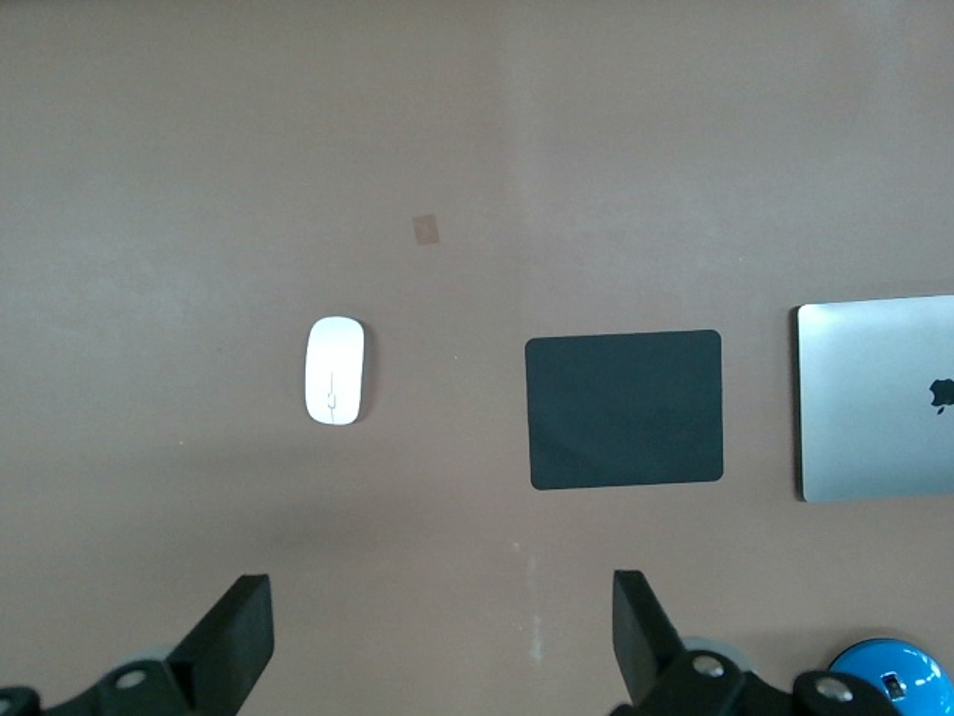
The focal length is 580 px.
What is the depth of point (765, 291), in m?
0.601
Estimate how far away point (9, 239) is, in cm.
59.7
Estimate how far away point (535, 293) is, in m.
0.602
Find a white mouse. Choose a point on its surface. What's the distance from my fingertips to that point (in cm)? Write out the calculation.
Where the fingertips would meet: at (445, 583), depth: about 16.4 cm
White mouse: at (336, 339), depth: about 60.1 cm
Ahead = object depth - fingertip depth = 60.1 - 16.4 = 43.7 cm
Right of the fingertips: about -14.1 cm
Down from the fingertips: about -8.8 cm
Total distance = sqrt(ahead^2 + right^2 + down^2) = sqrt(43.7^2 + (-14.1)^2 + (-8.8)^2) = 46.8 cm
